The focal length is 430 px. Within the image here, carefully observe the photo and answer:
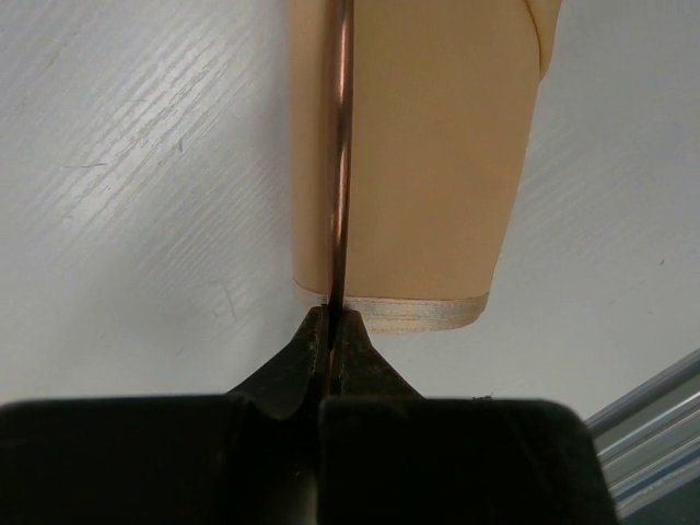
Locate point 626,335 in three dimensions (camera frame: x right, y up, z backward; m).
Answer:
(0.150, -0.037, -0.233)

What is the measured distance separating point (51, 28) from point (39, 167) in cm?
4.5

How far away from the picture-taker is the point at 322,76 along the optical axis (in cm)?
13.4

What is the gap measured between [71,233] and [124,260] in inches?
0.80

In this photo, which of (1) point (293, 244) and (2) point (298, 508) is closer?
(2) point (298, 508)

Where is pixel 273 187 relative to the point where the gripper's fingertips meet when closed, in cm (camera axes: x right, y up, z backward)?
(-2.4, 4.7, -1.4)

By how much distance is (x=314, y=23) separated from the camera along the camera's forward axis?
12.7 cm

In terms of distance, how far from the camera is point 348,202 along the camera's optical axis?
15.3 cm

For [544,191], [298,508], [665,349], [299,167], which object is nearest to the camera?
[298,508]

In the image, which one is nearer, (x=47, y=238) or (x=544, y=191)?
(x=47, y=238)

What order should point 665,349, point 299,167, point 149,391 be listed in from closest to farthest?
1. point 299,167
2. point 149,391
3. point 665,349

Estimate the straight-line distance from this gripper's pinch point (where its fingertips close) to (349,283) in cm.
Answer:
2.1

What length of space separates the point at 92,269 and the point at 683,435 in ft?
1.218

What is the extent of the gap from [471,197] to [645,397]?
204 mm

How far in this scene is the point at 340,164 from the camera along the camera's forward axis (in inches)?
5.77

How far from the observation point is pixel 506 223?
175mm

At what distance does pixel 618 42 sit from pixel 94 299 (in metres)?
0.226

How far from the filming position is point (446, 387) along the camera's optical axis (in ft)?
0.761

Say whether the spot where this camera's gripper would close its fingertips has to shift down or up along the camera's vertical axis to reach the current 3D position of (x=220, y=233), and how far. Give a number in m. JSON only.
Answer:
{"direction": "up", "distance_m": 0.030}

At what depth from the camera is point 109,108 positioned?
0.141 m

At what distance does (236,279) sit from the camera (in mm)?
180

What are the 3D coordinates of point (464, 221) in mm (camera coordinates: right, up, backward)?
(43, 18, -166)

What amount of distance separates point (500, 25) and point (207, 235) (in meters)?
0.127

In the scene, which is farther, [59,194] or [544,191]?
[544,191]

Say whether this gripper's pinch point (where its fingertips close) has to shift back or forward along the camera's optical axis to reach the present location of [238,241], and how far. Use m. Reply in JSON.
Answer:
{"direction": "forward", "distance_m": 0.022}

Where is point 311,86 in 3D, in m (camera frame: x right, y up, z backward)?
(-0.013, 0.058, -0.136)

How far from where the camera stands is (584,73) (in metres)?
0.159
